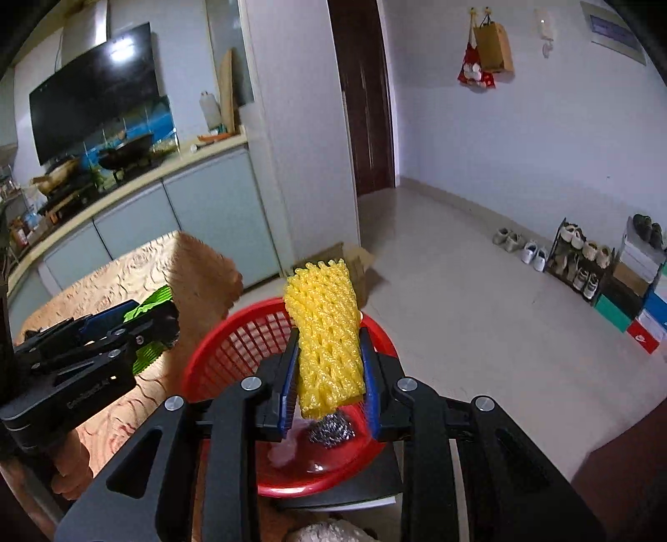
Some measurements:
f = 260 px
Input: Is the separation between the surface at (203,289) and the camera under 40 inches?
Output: Yep.
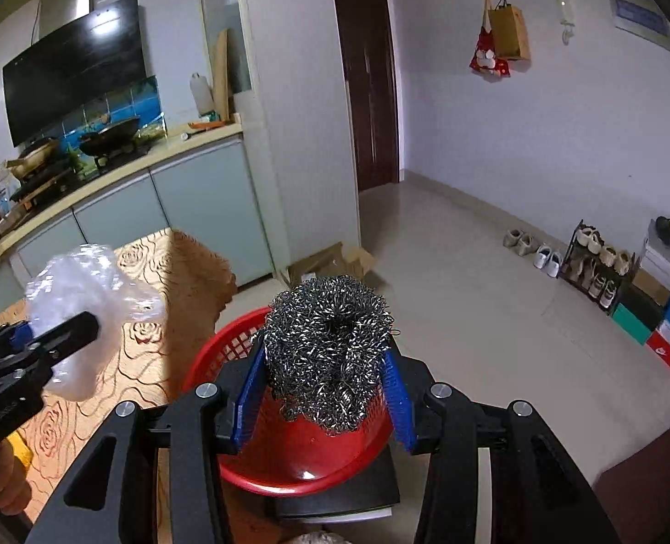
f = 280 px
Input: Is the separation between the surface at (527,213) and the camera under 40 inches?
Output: Nope.
